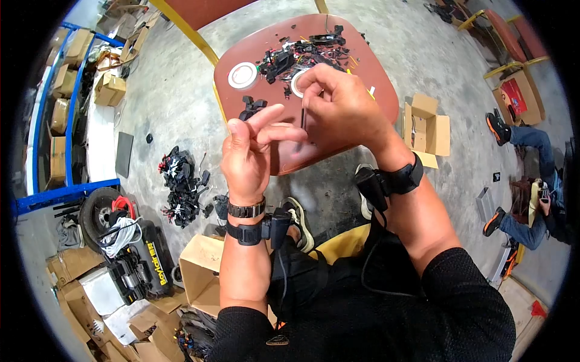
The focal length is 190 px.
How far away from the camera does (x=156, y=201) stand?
965mm

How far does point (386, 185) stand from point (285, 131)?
0.509ft

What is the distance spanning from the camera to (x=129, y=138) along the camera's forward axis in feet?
3.07

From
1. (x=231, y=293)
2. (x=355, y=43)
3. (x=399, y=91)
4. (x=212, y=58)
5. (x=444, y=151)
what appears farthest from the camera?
(x=399, y=91)

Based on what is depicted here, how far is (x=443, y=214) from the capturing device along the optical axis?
21.4 centimetres

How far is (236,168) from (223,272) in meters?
0.20

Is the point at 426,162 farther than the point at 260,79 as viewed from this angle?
Yes

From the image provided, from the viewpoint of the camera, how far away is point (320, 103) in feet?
0.75

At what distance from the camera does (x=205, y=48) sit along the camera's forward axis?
14.87 inches

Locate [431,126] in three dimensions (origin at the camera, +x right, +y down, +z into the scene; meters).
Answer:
(0.650, -0.275, 0.673)

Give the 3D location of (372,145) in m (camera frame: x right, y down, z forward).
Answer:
(0.098, -0.048, 0.215)

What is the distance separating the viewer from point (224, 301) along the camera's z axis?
0.28 m

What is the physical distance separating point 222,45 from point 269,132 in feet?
3.42

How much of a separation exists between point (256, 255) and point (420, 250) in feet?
0.89

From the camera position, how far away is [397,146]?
0.676 feet

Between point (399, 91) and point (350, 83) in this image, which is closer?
point (350, 83)

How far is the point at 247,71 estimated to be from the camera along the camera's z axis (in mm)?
357

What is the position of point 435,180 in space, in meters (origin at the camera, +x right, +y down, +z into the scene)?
(0.730, -0.016, 0.759)

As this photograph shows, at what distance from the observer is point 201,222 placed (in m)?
0.91

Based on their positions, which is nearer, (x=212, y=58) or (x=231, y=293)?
(x=231, y=293)

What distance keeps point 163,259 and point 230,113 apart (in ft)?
3.59

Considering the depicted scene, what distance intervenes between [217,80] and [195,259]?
656 millimetres

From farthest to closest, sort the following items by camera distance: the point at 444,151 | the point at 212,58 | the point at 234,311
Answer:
the point at 444,151 > the point at 212,58 > the point at 234,311
